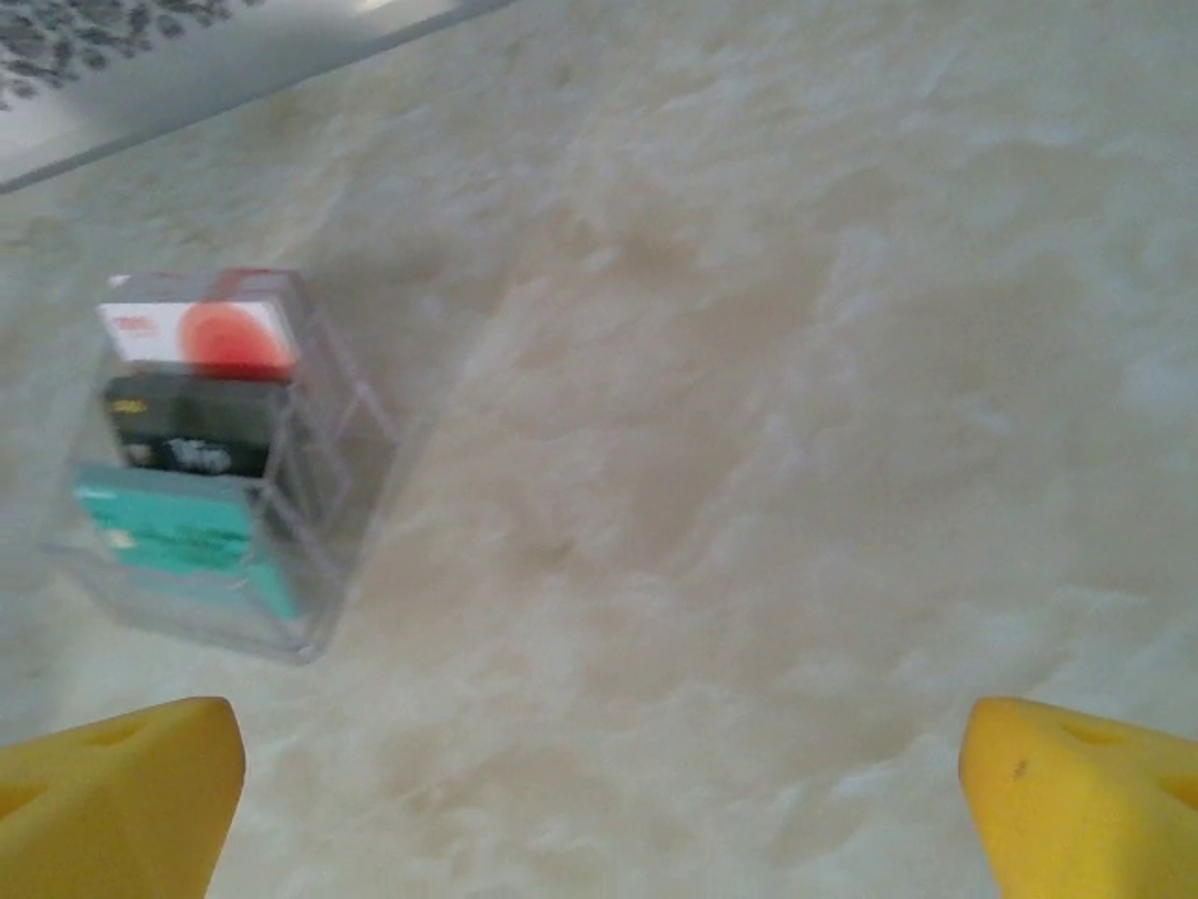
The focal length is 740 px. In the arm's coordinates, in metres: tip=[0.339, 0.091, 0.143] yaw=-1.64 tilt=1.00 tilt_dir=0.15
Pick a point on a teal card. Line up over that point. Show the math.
Teal card: pixel (184, 525)
Going straight down, the gripper lands at: (757, 806)
Gap right in the image ≈ -0.184 m
Gap up in the image ≈ 0.092 m
Image right, in the arm's axes = (cos(yaw), sin(yaw)) = (cos(-1.64), sin(-1.64)) = (-0.069, -0.998)
Image up, in the arm's axes = (-sin(yaw), cos(yaw)) = (0.998, -0.069)
Move = gap right · image right + gap up · image up = -0.184 · (-0.069, -0.998) + 0.092 · (0.998, -0.069) = (0.105, 0.177) m
Target = tip + move = (0.339, 0.091) + (0.105, 0.177) = (0.444, 0.268) m
Distance to move = √(0.105² + 0.177²) = 0.206 m
Lined up to begin with (within 0.02 m)? 0.206 ≥ 0.02, so no
